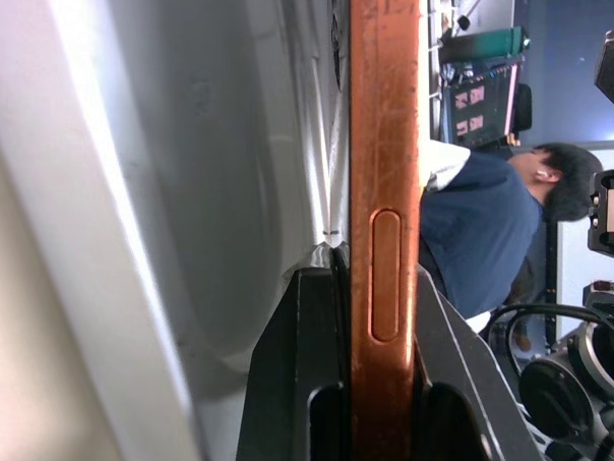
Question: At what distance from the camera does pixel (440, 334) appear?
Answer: about 67 millimetres

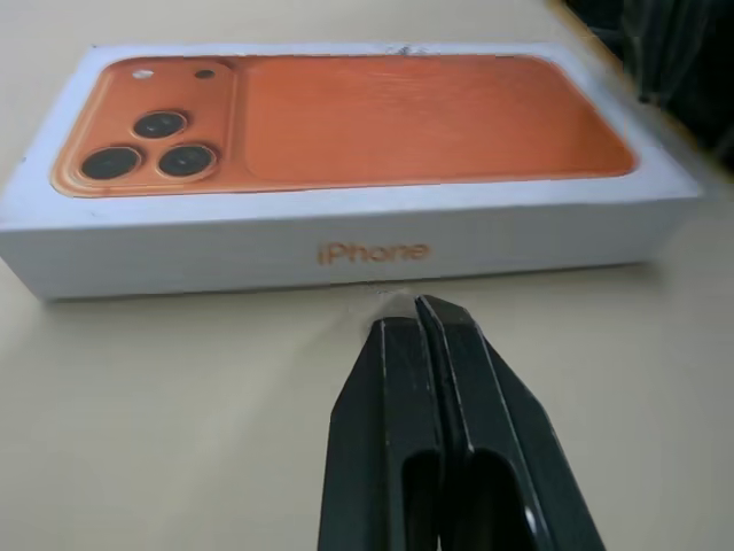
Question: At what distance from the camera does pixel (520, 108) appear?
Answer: about 141 millimetres

